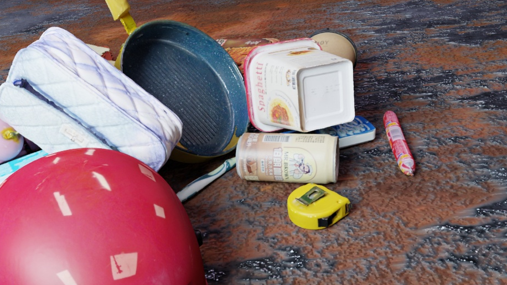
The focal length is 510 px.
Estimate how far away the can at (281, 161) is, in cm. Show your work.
Edge pixels: (235, 155), (339, 159)
Actual span ≈ 12.3 cm
Span in the image = sqrt((339 - 235)^2 + (159 - 155)^2) = 104 px
Distance from the camera = focal length * actual span / span in the image = 510 * 12.3 / 104 = 60.3 cm
